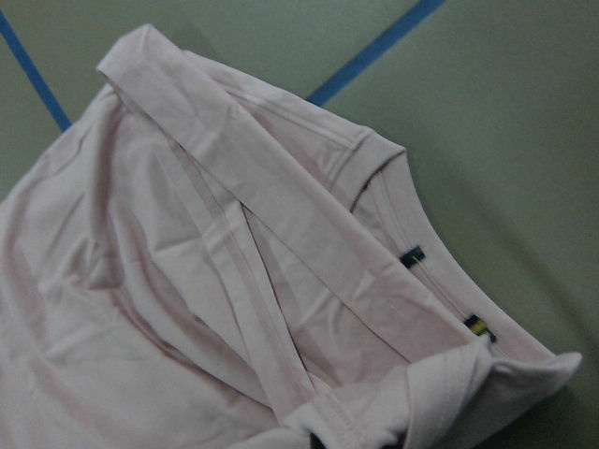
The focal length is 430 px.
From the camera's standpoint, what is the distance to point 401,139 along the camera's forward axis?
0.244 meters

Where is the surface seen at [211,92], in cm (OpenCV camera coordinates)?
(-5.6, -8.2, 27.2)

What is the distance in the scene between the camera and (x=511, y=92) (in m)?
0.229

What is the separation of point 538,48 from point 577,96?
0.033 meters

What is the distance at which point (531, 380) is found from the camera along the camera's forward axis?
0.633 feet

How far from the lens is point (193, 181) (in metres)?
0.276

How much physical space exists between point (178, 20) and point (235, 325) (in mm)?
202

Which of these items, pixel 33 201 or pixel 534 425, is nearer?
pixel 534 425

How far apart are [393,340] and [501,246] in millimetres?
76

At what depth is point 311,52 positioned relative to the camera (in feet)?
0.849

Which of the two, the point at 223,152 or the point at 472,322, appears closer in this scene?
the point at 472,322

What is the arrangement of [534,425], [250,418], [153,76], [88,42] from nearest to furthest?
[534,425]
[250,418]
[153,76]
[88,42]

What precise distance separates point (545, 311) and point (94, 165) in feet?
0.963

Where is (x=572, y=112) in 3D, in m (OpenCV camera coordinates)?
(0.139, -0.057, 0.221)

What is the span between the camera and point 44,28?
0.318m

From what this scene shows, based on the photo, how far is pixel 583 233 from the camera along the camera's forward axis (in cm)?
21.9

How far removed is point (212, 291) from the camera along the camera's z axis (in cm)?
26.9

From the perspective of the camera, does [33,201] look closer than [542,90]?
No

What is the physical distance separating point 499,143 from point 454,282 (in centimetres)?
7.8

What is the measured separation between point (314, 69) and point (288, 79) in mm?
17

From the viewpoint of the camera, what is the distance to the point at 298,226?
0.253 meters

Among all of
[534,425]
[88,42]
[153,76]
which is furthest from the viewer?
[88,42]

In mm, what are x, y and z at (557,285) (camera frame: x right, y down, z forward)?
(132, 32, 222)
